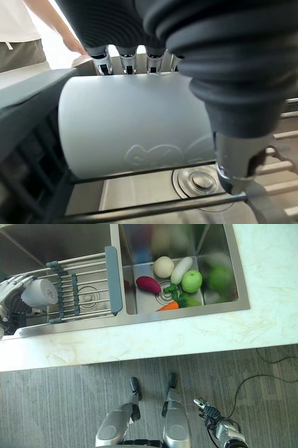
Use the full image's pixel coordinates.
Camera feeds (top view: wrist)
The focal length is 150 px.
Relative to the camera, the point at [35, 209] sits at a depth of 8 cm.
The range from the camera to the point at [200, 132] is 9 cm.
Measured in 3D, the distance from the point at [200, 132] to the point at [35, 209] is 11 cm.
